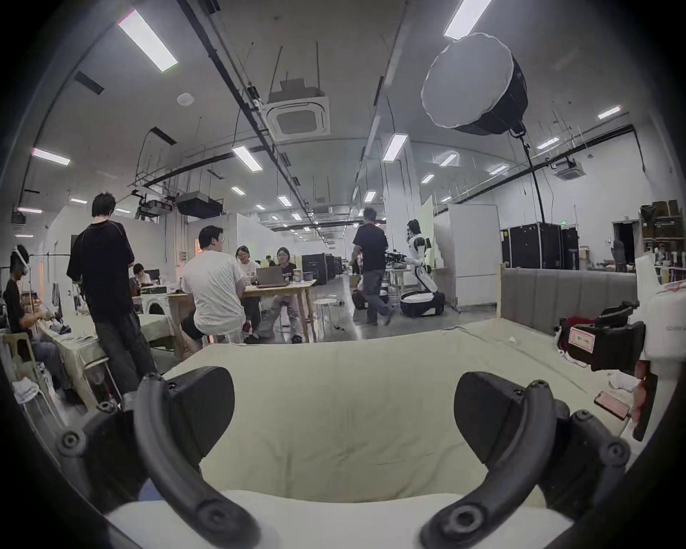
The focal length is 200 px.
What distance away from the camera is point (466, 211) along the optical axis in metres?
2.90

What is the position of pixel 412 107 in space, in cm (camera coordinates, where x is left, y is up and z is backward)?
(-180.0, 439.8, -395.7)

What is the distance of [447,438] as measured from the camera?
14.08 inches

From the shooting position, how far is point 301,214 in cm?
848.0

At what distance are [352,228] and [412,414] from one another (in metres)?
7.89

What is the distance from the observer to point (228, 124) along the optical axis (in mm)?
3805

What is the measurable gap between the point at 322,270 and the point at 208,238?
6479mm

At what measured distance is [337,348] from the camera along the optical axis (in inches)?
41.30

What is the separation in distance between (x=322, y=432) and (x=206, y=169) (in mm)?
8671

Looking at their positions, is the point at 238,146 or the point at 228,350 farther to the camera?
the point at 238,146

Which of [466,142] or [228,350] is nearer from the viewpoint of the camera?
[228,350]

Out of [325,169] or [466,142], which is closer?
[466,142]

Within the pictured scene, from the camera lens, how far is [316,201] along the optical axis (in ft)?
30.45

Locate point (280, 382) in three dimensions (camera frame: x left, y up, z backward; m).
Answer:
(0.252, -0.430, -0.718)

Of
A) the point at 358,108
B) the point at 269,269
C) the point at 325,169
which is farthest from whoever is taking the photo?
the point at 325,169

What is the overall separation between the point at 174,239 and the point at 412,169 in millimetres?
8411

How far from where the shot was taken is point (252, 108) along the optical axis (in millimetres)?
2298

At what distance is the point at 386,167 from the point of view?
5.83 metres

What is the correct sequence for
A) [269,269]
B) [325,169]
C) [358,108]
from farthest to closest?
[325,169] > [358,108] > [269,269]

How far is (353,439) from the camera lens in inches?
16.27

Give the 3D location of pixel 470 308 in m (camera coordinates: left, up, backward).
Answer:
(-2.180, -0.580, -3.027)

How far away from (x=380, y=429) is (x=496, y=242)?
11.873ft

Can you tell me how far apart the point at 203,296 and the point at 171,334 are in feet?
2.32
